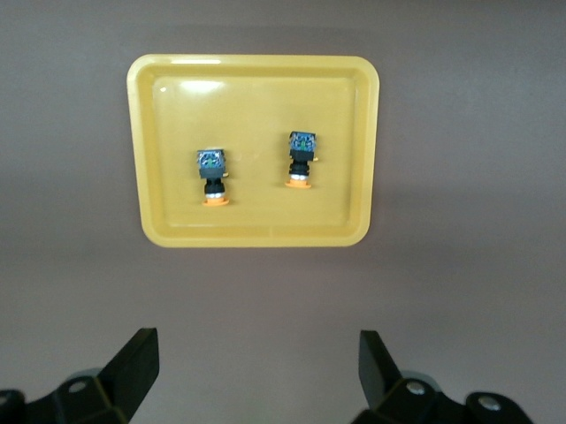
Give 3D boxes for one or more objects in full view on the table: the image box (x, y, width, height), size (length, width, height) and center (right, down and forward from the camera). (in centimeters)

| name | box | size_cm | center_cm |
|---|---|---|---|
| yellow tray | [127, 55, 252, 192] | [33.4, 26.7, 2.8] | [-3.9, -7.8, 49.1] |

